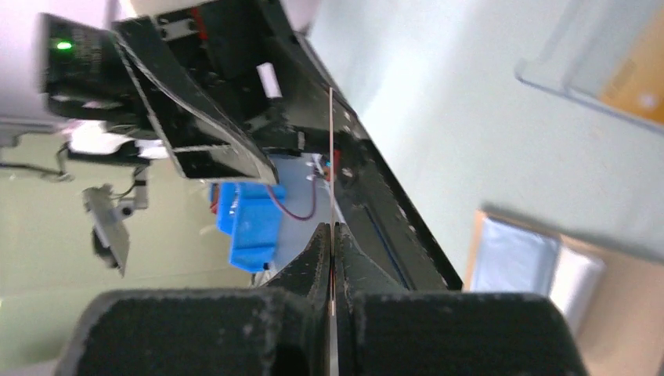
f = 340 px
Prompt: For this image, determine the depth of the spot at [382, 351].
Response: 0.031 meters

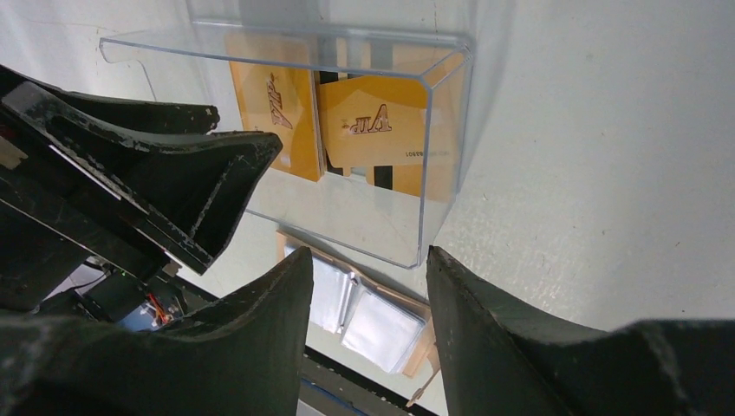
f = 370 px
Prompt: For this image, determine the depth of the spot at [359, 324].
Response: 0.328 meters

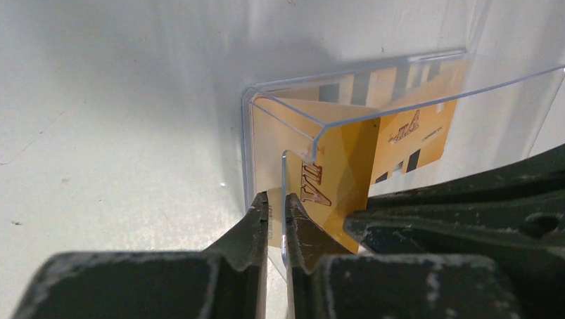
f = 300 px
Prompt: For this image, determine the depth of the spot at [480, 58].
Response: 0.246 meters

